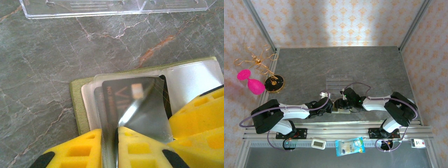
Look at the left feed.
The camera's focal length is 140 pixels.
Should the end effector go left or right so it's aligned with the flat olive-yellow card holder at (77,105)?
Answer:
left
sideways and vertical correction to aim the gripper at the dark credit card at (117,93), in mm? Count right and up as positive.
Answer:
+4, +20
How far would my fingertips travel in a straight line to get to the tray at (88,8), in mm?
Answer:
104
